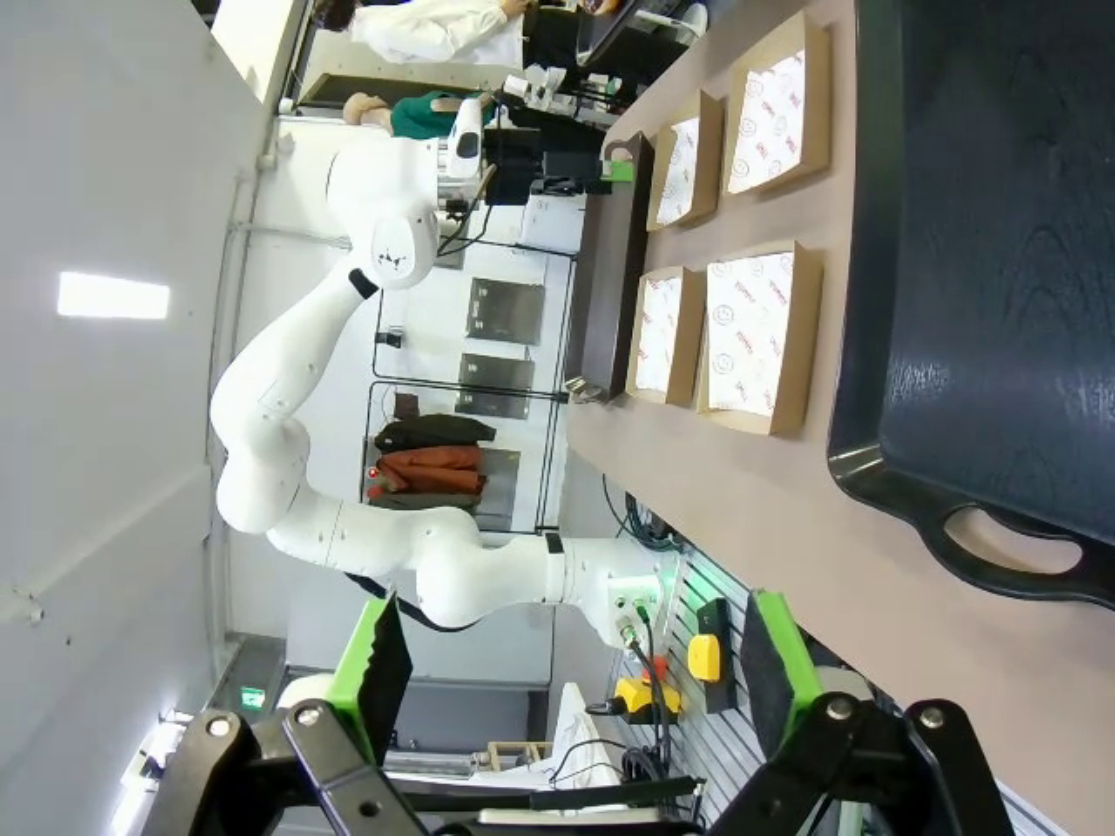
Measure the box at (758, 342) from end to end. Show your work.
Actual size ≈ 15.1 cm
Endpoints: (750, 431), (767, 245)
Size in pixels = √((767 − 750)² + (431 − 245)²) = 187 px
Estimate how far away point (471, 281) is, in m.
4.328
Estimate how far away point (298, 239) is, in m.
4.074
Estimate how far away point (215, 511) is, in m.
3.997
